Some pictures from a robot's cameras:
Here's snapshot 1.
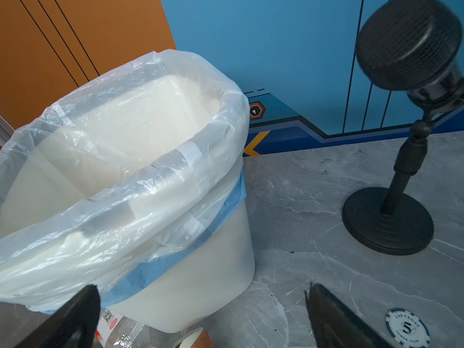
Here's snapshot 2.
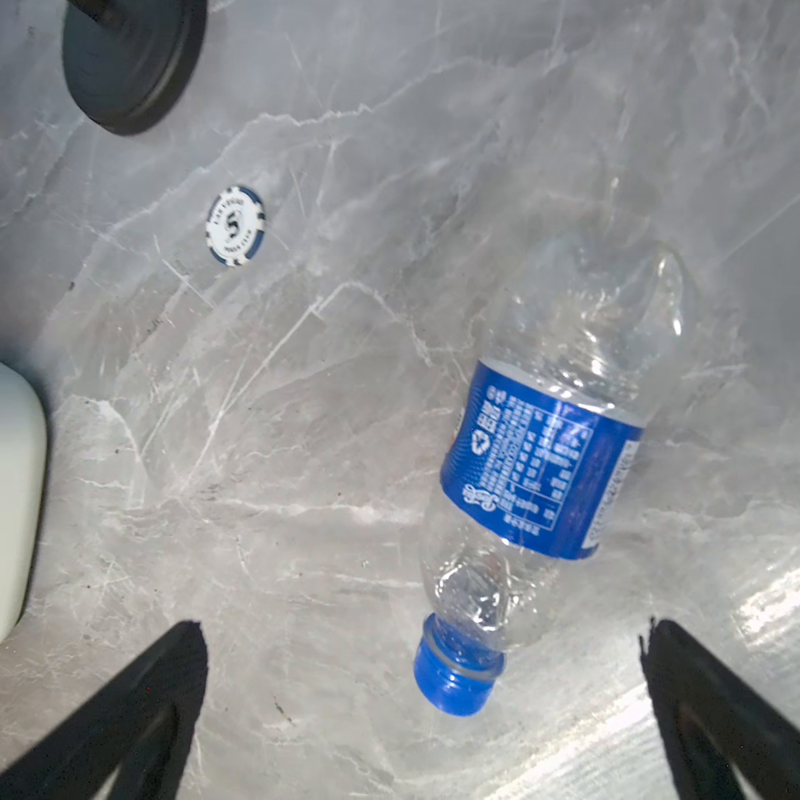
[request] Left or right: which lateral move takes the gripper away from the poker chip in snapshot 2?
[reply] Right
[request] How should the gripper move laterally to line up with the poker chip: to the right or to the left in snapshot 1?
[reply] Right
